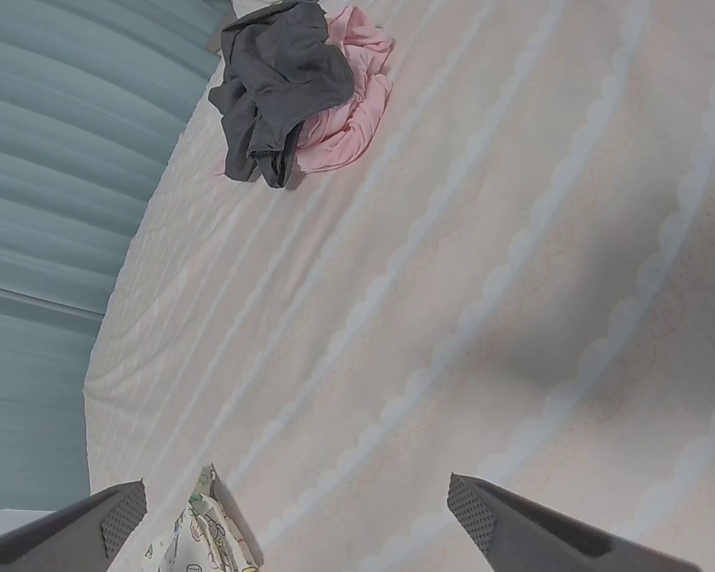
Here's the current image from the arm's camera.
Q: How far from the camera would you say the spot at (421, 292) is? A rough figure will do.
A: approximately 0.25 m
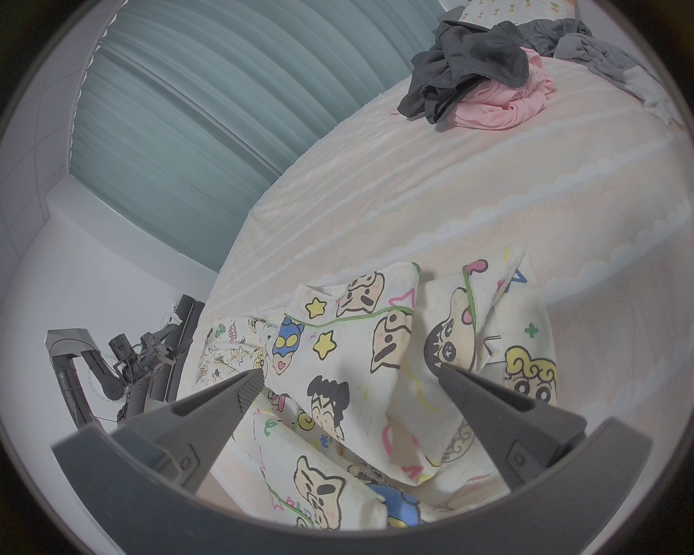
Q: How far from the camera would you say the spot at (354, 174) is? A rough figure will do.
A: approximately 0.34 m
